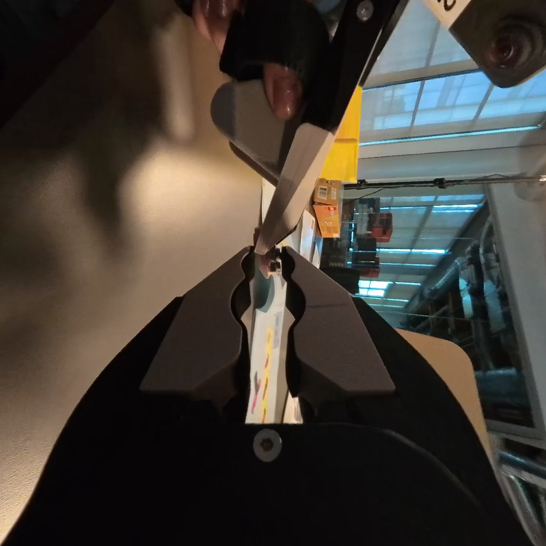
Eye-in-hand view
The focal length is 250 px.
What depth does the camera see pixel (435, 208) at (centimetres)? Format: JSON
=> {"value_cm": 433.9}
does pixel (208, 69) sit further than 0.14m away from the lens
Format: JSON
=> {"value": true}
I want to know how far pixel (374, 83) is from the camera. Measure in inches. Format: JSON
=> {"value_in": 110.0}
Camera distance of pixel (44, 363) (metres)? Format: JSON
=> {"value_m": 0.089}
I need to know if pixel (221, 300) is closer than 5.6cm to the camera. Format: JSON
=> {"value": false}
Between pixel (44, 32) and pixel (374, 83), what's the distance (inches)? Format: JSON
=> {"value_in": 141.8}
